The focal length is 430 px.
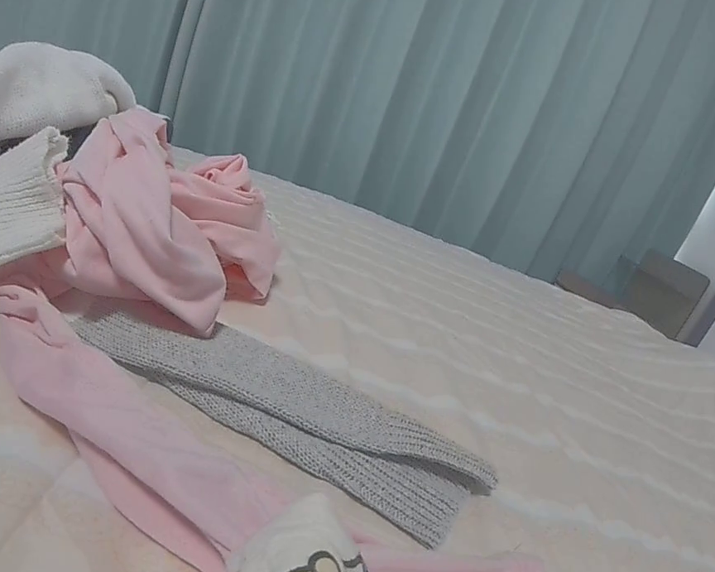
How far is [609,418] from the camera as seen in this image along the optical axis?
38.7 centimetres

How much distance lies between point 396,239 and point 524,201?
0.73 metres

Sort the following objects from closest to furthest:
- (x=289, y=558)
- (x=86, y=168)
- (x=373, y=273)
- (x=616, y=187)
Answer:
(x=289, y=558) → (x=86, y=168) → (x=373, y=273) → (x=616, y=187)

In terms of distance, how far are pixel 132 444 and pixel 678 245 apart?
71.72 inches

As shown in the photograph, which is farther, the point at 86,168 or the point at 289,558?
the point at 86,168

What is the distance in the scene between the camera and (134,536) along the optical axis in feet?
0.36

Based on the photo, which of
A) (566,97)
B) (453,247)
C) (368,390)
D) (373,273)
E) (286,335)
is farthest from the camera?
(566,97)

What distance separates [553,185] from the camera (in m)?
1.33

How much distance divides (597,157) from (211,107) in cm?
119.0

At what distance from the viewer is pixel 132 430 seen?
0.13 m

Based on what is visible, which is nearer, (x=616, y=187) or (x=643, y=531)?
(x=643, y=531)

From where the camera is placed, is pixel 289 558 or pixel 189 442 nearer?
pixel 289 558

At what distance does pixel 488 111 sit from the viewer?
4.110ft

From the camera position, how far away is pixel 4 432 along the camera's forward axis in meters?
0.12

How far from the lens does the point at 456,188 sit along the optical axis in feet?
4.33

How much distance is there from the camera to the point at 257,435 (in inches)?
6.85

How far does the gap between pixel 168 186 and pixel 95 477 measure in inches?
5.76

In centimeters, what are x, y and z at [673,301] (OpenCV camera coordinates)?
(101.3, -0.5, 123.3)

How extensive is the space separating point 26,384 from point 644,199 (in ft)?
5.64

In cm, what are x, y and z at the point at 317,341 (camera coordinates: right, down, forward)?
(-2.8, 3.7, 29.4)

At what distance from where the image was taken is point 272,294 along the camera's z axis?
1.130 feet

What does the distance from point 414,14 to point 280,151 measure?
1.786ft

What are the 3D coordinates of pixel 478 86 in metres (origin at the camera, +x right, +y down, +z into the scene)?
(0.348, -0.587, 1.230)
